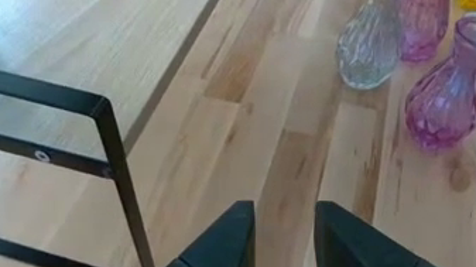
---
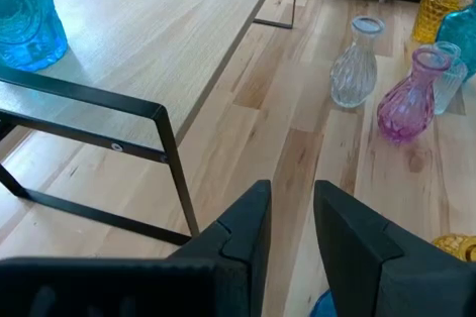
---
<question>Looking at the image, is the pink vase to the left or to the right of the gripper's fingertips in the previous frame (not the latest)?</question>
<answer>right</answer>
